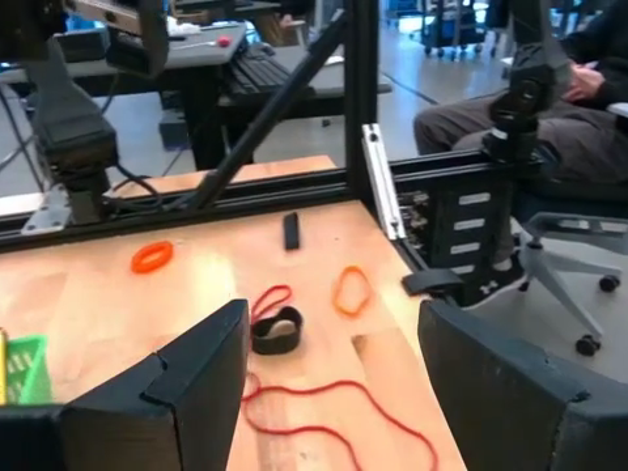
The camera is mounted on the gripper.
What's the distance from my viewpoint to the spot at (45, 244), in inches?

Approximately 20.5 in.

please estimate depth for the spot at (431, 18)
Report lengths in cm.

Looks like 485.9 cm.

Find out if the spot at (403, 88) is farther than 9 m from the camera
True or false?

False

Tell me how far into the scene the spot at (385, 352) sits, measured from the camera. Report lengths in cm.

About 35.9 cm from the camera.

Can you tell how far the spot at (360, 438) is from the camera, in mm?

Looks like 294 mm.

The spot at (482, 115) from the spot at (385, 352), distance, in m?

approx 1.127 m

